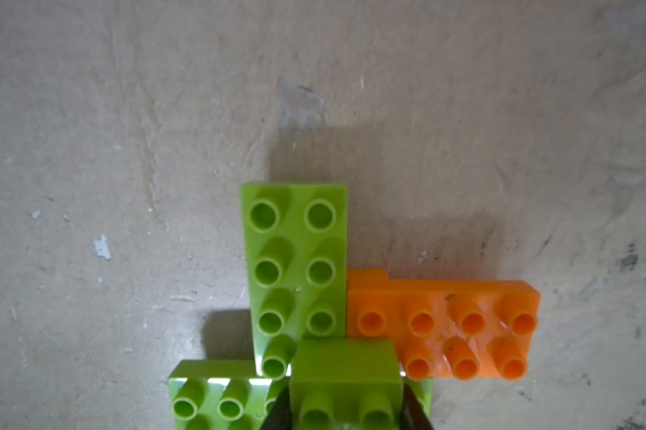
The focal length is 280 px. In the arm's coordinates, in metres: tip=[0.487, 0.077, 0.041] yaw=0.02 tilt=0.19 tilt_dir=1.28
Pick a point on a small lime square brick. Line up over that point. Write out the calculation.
Small lime square brick: pixel (345, 409)
Where the gripper would land: (343, 403)
Offset right in the picture ≈ 0.000 m
Offset up in the picture ≈ 0.011 m (measured in the arm's xy plane; from this camera angle, the point appears below the landing spot)
Picture right, in the arm's axes = (cos(yaw), sin(yaw)) = (cos(0.02), sin(0.02)) = (1.000, 0.020)
Picture up, in the arm's axes = (-sin(yaw), cos(yaw)) = (-0.020, 1.000)
Move = offset right * picture right + offset up * picture up = 0.000 * (1.000, 0.020) + 0.011 * (-0.020, 1.000) = (0.000, 0.011) m
Goal = tip + move = (0.487, 0.077) + (0.000, 0.011) = (0.487, 0.088) m
Distance to move = sqrt(0.000^2 + 0.011^2) = 0.011 m
Lined up before moving (within 0.02 m)? 0.011 < 0.02, so yes
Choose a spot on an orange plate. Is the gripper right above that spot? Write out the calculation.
Orange plate: pixel (441, 326)
Where the gripper would land: (343, 403)
Offset right in the picture ≈ 0.033 m
Offset up in the picture ≈ 0.023 m
Picture right, in the arm's axes = (cos(yaw), sin(yaw)) = (cos(0.02), sin(0.02)) = (1.000, 0.020)
Picture up, in the arm's axes = (-sin(yaw), cos(yaw)) = (-0.020, 1.000)
Move = offset right * picture right + offset up * picture up = 0.033 * (1.000, 0.020) + 0.023 * (-0.020, 1.000) = (0.033, 0.024) m
Goal = tip + move = (0.487, 0.077) + (0.033, 0.024) = (0.520, 0.101) m
Distance to move = sqrt(0.033^2 + 0.024^2) = 0.041 m
Lined up (within 0.02 m)? 0.041 >= 0.02, so no
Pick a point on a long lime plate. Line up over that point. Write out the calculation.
Long lime plate: pixel (296, 269)
Where the gripper would land: (343, 403)
Offset right in the picture ≈ -0.015 m
Offset up in the picture ≈ 0.043 m
Picture right, in the arm's axes = (cos(yaw), sin(yaw)) = (cos(0.02), sin(0.02)) = (1.000, 0.020)
Picture up, in the arm's axes = (-sin(yaw), cos(yaw)) = (-0.020, 1.000)
Move = offset right * picture right + offset up * picture up = -0.015 * (1.000, 0.020) + 0.043 * (-0.020, 1.000) = (-0.016, 0.043) m
Goal = tip + move = (0.487, 0.077) + (-0.016, 0.043) = (0.471, 0.120) m
Distance to move = sqrt((-0.016)^2 + 0.043^2) = 0.046 m
Lined up before moving (within 0.02 m)? 0.046 >= 0.02, so no
